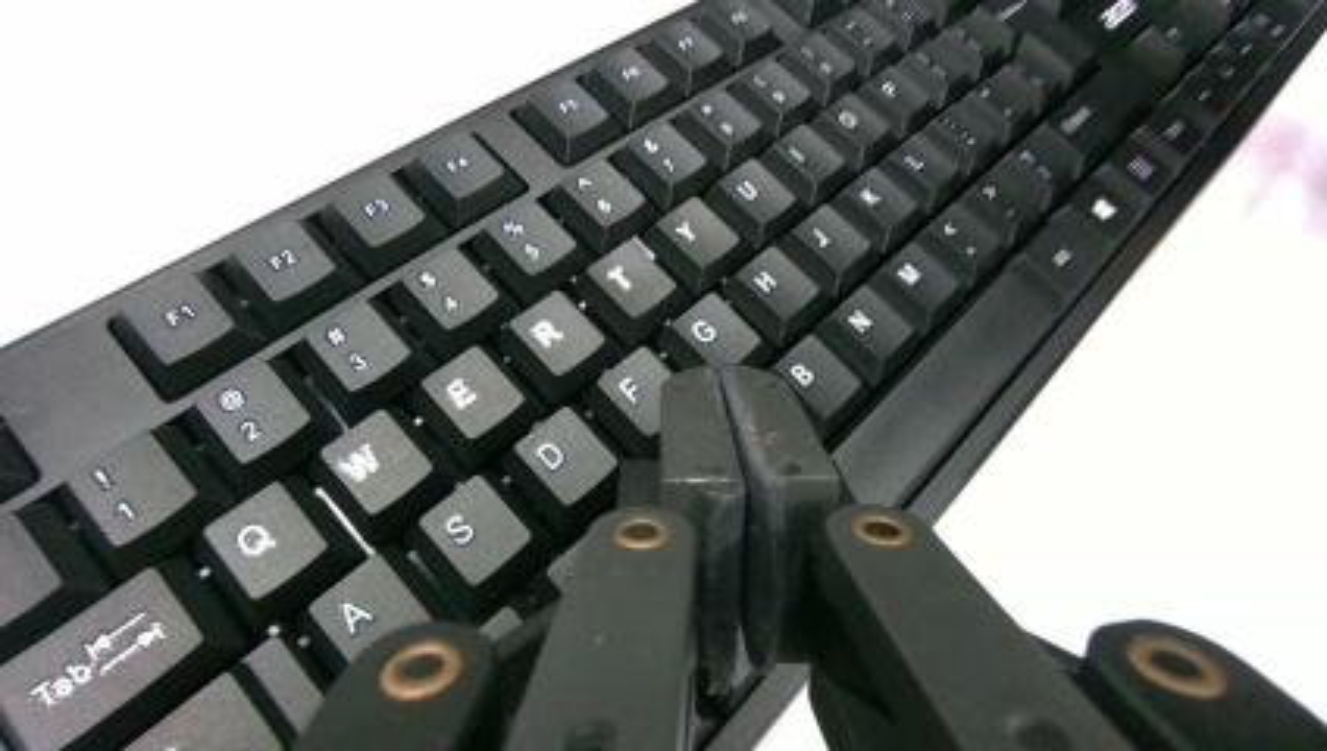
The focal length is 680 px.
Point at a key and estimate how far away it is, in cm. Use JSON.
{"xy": [145, 499], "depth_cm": 10.0}
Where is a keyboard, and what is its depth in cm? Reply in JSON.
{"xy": [126, 414], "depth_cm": 10.8}
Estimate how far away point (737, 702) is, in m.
0.101
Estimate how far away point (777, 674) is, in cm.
10.0
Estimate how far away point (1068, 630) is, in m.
0.139
